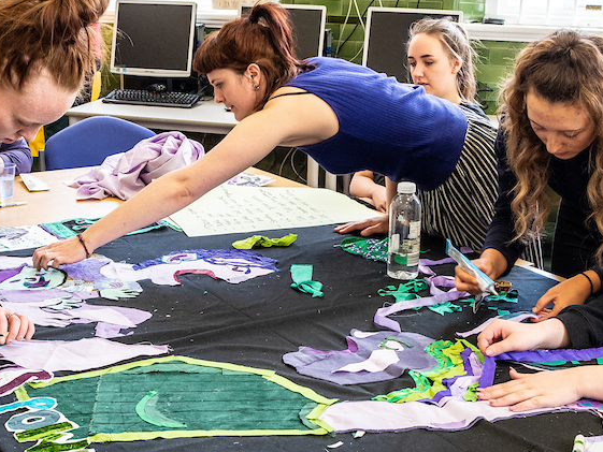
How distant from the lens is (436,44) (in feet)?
9.70

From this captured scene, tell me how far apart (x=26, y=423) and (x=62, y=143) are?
6.92 feet

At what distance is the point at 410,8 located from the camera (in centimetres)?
447

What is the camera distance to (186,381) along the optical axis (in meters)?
1.39

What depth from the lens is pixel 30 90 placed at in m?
1.47

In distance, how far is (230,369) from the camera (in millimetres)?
1440

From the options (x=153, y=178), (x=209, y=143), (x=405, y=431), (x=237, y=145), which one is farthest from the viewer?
(x=209, y=143)

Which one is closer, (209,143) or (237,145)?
(237,145)

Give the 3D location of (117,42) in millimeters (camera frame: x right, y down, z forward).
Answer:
(-1021, -1019, 4716)

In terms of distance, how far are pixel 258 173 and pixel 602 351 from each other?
163 cm

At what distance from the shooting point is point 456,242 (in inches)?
87.9

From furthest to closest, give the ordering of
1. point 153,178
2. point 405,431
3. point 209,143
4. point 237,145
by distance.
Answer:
point 209,143
point 153,178
point 237,145
point 405,431

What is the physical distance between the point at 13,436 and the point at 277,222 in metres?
1.24

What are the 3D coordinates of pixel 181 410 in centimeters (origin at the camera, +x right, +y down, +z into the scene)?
(-18, 28, 129)

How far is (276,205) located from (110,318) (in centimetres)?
97

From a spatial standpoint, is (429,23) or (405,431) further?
(429,23)

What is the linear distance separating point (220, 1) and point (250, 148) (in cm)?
317

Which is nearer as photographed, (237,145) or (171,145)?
(237,145)

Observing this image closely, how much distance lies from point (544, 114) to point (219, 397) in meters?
0.89

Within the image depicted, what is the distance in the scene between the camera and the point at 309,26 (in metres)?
4.43

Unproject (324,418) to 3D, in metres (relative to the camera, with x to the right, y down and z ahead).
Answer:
(0.03, 0.29, 1.28)

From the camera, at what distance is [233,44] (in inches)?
79.6

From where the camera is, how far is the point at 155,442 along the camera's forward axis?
1.20m
